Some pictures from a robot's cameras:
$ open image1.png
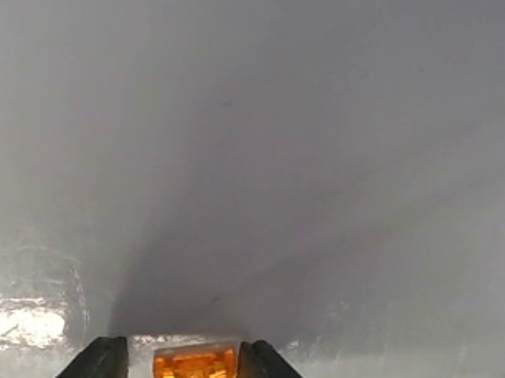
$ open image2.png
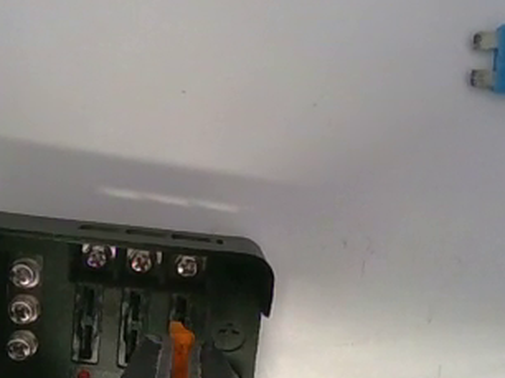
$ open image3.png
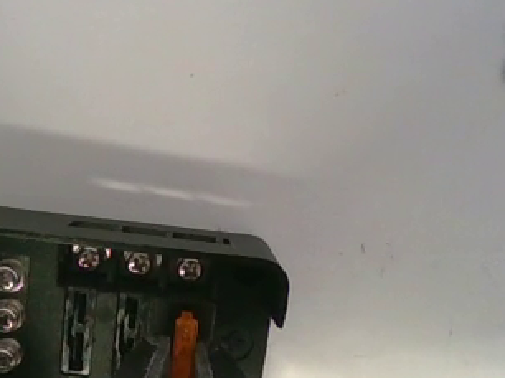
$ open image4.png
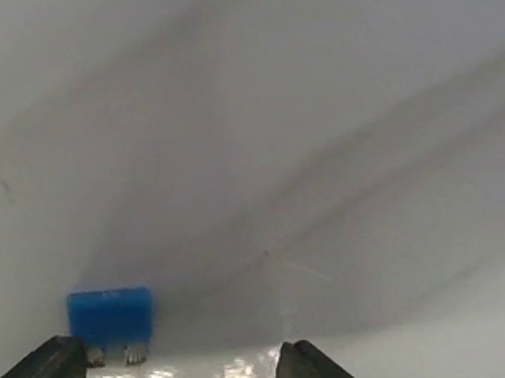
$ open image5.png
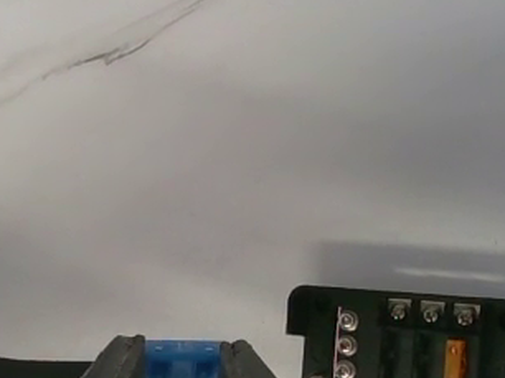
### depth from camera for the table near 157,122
34.7 cm

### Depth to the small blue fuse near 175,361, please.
14.3 cm

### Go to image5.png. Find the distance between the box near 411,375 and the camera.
24.3 cm

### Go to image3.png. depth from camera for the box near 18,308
14.5 cm

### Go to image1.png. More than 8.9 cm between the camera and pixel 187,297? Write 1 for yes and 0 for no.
1

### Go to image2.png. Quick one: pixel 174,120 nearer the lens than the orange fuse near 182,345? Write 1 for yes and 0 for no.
0

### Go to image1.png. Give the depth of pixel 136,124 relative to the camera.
12.9 cm

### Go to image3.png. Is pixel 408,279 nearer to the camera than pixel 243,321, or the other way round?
pixel 243,321

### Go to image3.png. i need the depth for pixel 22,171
16.8 cm

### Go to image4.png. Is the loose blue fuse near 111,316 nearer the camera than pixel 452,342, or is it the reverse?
the loose blue fuse near 111,316

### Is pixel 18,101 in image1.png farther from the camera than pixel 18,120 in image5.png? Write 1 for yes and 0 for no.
0

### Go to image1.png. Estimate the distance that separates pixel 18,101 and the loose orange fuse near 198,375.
6.9 cm

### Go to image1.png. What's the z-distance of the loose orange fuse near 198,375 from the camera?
14.1 cm

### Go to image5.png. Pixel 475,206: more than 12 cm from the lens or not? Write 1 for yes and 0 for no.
1

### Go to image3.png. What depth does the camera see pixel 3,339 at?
14.7 cm

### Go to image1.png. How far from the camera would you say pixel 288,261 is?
14.1 cm

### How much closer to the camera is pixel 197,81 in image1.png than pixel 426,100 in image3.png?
4.7 cm

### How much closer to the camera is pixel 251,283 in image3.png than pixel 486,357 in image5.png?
8.4 cm

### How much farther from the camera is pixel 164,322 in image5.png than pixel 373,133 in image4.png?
17.4 cm

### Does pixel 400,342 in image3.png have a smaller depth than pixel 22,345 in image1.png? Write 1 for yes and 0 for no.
0

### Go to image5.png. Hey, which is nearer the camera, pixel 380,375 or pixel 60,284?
pixel 380,375

